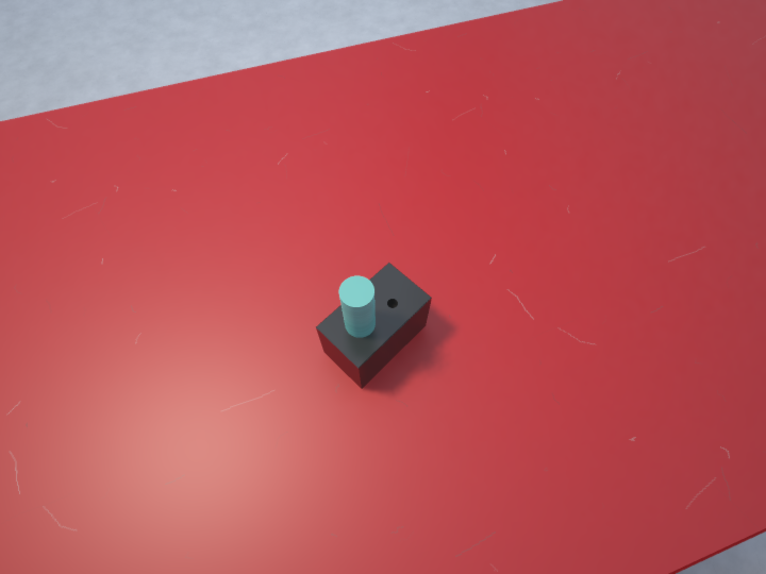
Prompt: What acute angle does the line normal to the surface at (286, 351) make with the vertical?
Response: around 0 degrees

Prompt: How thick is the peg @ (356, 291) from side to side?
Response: around 1.9 cm

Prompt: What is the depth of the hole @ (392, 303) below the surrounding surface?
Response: around 0.8 cm

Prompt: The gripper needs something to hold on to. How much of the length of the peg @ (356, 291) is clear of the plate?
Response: around 4.4 cm

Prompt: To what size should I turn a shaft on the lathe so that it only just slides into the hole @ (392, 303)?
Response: around 0.7 cm

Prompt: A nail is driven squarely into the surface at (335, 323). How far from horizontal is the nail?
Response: around 90 degrees

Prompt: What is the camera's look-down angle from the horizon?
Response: around 62 degrees

